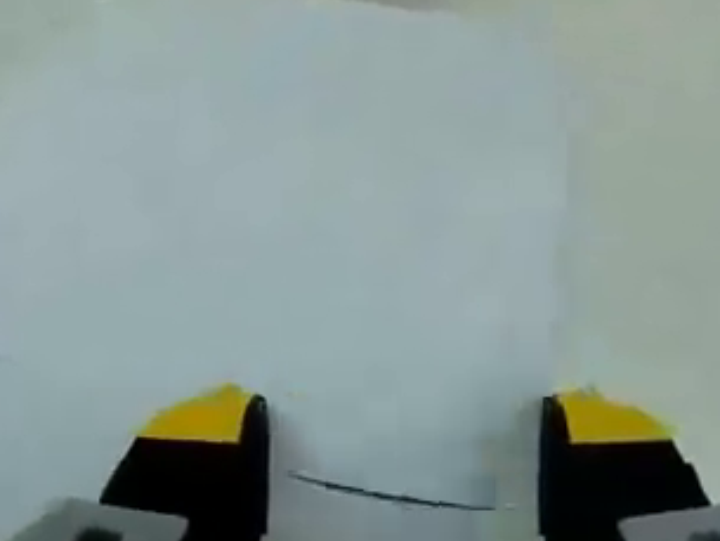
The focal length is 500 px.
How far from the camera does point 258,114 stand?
7.74 inches

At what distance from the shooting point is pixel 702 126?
176 millimetres

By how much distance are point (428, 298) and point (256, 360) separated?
54mm

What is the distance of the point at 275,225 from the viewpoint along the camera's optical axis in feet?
0.545

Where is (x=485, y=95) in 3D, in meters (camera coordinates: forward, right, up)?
(0.194, 0.052, 0.072)

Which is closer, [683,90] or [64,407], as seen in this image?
[64,407]

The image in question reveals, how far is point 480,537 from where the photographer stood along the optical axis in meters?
0.111

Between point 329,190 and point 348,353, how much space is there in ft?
0.200

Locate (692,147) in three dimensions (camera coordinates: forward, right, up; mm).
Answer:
(170, 139, 46)

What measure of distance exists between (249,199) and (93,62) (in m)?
0.155

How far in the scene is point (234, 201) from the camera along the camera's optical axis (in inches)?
6.80

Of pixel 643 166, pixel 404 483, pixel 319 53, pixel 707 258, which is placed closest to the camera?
pixel 404 483

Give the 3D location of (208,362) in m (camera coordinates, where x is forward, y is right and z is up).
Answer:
(0.142, -0.045, -0.028)

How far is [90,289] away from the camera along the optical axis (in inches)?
6.17

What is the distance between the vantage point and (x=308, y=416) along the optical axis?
13.2 cm

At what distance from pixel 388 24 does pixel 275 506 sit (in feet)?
0.714

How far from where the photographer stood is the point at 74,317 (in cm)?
15.1

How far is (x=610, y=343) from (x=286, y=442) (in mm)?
96

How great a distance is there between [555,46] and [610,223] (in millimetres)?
109

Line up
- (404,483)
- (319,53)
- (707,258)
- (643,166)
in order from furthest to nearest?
(319,53) > (643,166) > (707,258) > (404,483)

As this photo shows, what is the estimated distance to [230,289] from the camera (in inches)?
6.08

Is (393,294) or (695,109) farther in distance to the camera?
(695,109)

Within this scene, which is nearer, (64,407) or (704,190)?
(64,407)
